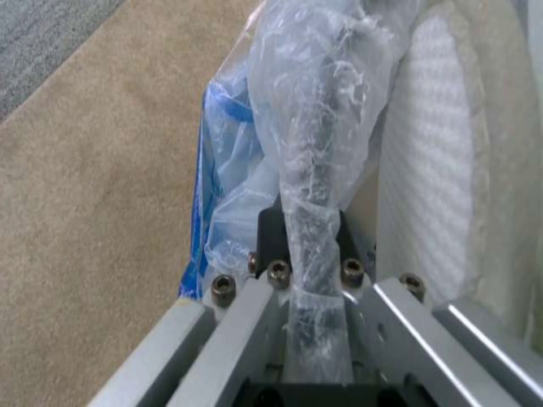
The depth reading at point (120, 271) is 36.0 cm.
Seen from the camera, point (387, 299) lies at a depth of 8.1 cm.
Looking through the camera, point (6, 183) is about 38.3 cm away.
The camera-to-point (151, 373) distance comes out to 6.3 cm.
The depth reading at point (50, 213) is 37.2 cm.
